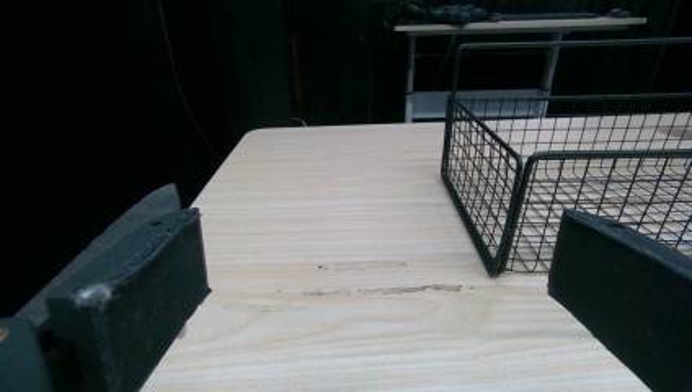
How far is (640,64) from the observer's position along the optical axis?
1.636m

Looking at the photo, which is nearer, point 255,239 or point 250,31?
point 255,239

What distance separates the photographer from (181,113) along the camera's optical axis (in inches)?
52.63

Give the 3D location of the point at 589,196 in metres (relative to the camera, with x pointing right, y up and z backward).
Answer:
(0.210, 0.000, -0.304)

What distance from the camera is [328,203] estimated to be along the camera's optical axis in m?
0.310

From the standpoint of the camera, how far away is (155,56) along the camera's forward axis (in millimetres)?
1217

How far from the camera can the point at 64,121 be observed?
1073 millimetres

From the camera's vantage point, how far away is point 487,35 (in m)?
1.648

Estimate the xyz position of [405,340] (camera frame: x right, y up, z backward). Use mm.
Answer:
(30, -73, -180)

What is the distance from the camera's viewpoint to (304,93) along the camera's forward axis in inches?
68.66

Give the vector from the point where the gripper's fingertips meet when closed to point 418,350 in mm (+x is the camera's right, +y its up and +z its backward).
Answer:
(26, -69, -61)

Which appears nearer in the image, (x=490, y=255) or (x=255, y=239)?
(x=490, y=255)

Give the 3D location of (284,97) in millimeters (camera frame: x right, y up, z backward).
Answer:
(-237, 381, -1363)

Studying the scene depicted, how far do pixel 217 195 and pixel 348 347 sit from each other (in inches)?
8.30

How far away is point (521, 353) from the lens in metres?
0.170

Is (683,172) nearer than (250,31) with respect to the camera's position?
Yes

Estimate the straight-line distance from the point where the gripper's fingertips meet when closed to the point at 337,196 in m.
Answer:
0.207

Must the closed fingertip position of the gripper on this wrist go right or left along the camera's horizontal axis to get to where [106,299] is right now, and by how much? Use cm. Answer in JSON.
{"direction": "left", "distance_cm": 4.5}

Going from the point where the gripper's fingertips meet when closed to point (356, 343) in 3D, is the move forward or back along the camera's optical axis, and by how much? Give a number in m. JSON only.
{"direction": "forward", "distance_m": 0.066}

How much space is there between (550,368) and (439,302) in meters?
0.060

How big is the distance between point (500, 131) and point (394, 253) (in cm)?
29.8

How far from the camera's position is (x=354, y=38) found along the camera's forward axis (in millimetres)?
1654

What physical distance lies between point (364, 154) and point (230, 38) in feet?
3.616

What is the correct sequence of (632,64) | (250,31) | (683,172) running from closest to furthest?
1. (683,172)
2. (250,31)
3. (632,64)

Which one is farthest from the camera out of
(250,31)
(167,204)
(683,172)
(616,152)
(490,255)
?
(167,204)

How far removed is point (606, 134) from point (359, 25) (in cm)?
141.2

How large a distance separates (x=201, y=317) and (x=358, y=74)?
1.671 metres
